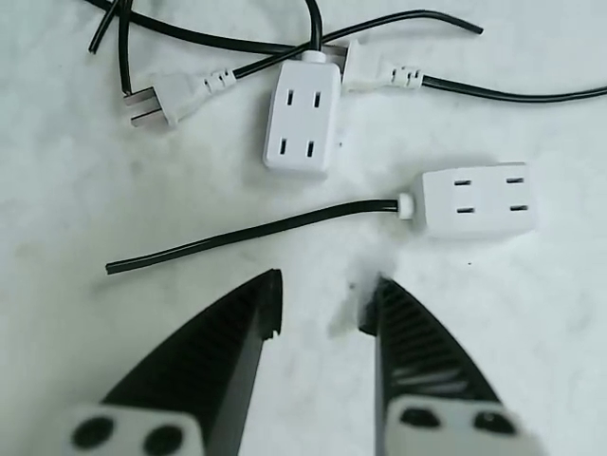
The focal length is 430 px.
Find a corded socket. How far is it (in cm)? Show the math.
Pixel: (474, 201)
Endpoints: (400, 205), (532, 198)
Apparent size = sqrt((532 - 400)^2 + (205 - 198)^2) = 132 px
True size: about 5.3 cm
Depth = focal length * true size / apparent size = 430 * 5.3 / 132 = 17.3 cm
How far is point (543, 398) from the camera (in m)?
0.18
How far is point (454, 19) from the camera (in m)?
0.21
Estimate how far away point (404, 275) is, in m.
0.19
